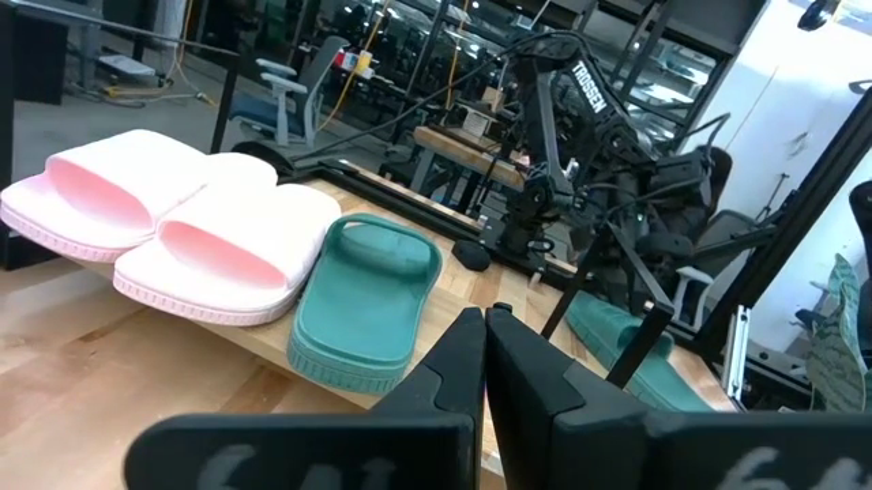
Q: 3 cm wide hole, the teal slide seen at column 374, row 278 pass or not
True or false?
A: False
